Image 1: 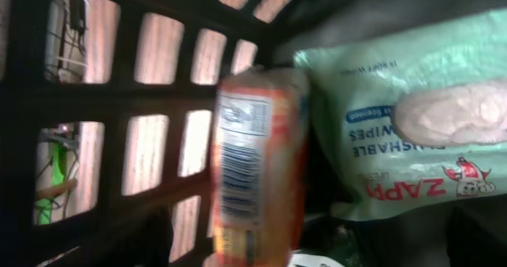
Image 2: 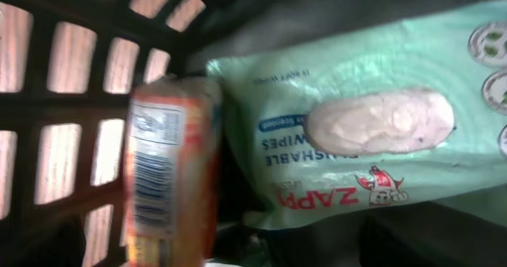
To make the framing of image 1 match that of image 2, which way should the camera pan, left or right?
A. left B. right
B.
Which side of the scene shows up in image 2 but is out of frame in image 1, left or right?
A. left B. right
B.
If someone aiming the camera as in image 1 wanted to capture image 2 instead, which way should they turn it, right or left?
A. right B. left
A.
